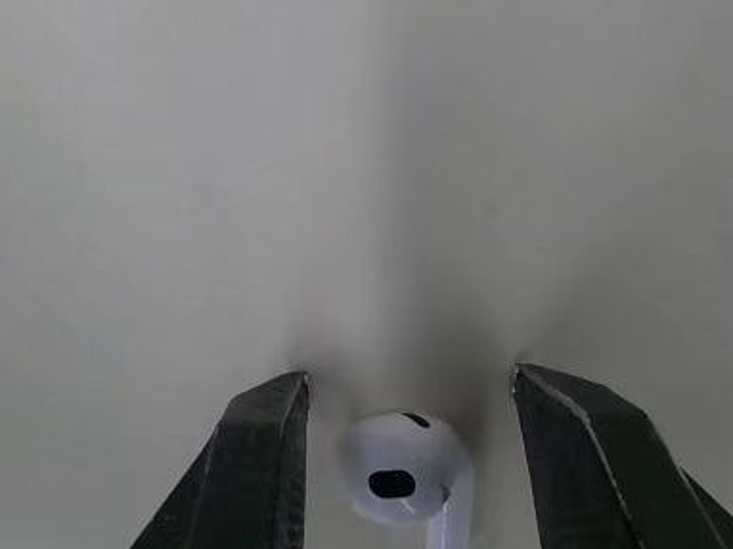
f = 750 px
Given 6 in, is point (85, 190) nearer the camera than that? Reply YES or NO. YES
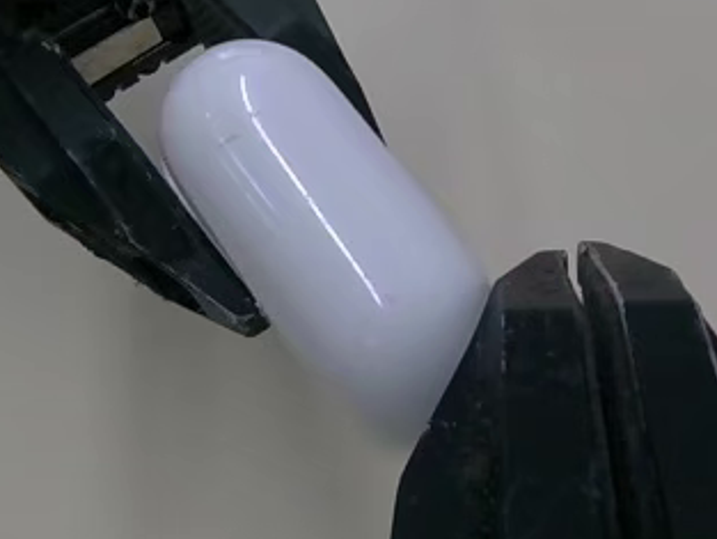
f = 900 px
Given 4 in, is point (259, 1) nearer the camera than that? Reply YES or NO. NO
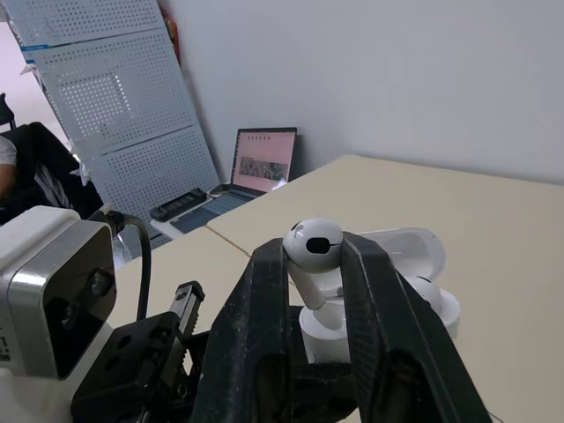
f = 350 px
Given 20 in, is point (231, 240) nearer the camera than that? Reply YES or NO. NO
